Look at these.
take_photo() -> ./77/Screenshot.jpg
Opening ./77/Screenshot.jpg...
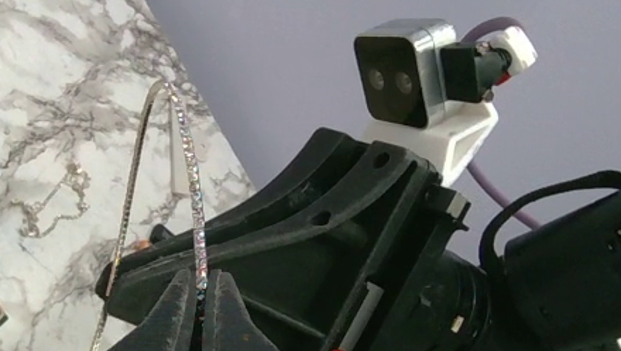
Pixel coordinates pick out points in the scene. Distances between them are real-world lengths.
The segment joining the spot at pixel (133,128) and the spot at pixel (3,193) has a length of 21cm.
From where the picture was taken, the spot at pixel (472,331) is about 26cm away.
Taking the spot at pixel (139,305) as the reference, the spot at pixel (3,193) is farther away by 26cm.
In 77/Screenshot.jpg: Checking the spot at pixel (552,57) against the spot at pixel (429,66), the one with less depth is the spot at pixel (429,66).
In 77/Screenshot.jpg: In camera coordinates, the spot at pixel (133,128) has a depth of 65cm.
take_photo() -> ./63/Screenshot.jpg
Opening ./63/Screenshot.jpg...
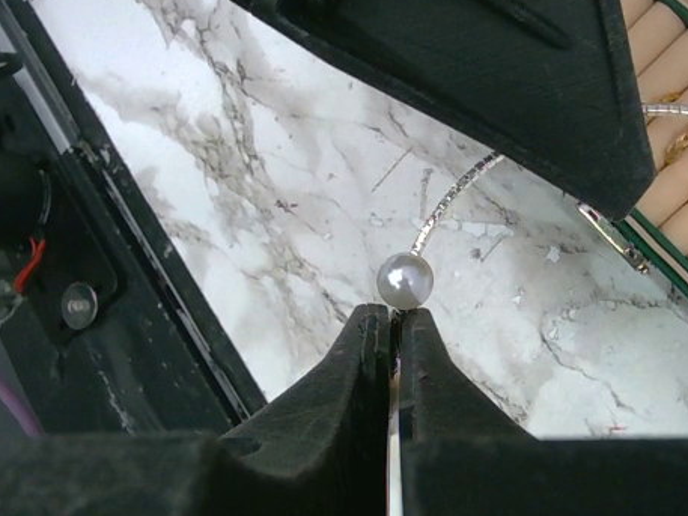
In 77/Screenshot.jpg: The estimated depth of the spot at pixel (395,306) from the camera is 23cm.
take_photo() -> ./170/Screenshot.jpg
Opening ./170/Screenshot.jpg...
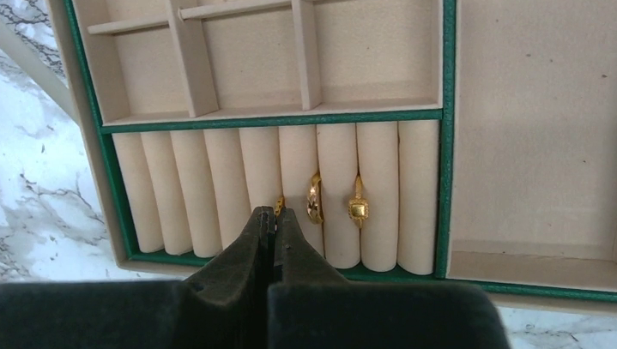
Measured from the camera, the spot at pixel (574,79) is 13cm away.
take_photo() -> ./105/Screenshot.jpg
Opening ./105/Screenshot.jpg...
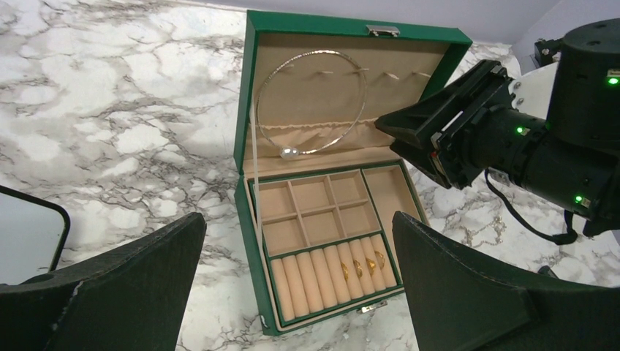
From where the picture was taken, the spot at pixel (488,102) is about 27cm away.
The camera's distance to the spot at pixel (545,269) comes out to 52cm.
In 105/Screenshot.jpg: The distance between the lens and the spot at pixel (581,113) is 19cm.
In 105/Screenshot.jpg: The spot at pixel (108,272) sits 8cm from the camera.
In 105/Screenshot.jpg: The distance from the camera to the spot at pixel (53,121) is 37cm.
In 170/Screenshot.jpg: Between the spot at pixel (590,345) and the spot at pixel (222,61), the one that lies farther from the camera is the spot at pixel (590,345).
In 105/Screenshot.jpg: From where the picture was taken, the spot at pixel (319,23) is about 26cm away.
